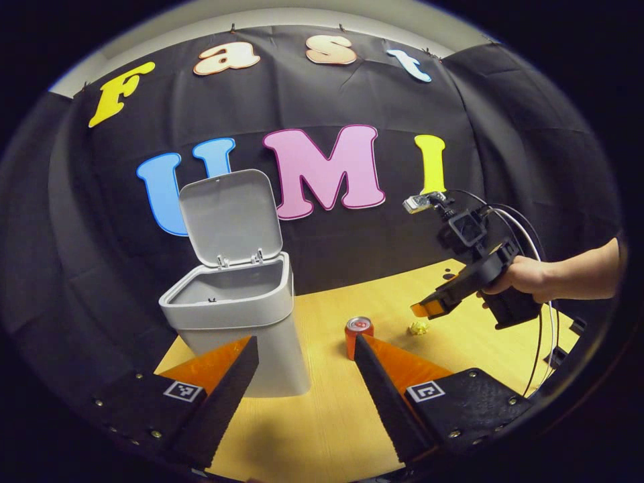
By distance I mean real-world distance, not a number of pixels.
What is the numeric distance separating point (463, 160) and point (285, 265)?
874 millimetres

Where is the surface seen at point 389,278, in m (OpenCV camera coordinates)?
(0.267, 0.164, 0.806)

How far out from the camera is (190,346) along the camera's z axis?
0.823ft

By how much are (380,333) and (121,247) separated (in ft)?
3.059

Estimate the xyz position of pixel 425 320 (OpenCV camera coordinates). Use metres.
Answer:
(0.306, 0.254, 0.533)

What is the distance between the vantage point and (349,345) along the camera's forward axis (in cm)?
42.5

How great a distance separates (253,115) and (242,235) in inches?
17.33

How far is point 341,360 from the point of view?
0.441 m

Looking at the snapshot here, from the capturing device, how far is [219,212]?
0.383 meters

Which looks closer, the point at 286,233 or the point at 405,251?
the point at 286,233

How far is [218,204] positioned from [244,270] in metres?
0.161

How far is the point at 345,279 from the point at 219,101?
82.7 centimetres

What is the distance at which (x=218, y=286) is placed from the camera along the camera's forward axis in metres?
0.432

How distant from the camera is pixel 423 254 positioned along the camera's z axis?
2.650 ft

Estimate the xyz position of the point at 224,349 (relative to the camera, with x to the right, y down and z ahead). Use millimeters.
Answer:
(-62, 80, 112)

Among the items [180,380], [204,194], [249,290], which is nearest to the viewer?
[180,380]

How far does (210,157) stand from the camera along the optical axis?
53.1cm

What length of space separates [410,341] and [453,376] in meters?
0.486

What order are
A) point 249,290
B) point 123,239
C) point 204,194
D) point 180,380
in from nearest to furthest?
point 180,380 < point 204,194 < point 249,290 < point 123,239

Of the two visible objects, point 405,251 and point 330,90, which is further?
point 405,251

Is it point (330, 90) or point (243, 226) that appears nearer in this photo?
point (243, 226)

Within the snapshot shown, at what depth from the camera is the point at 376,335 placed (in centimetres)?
51.3

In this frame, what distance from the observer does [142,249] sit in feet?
1.831
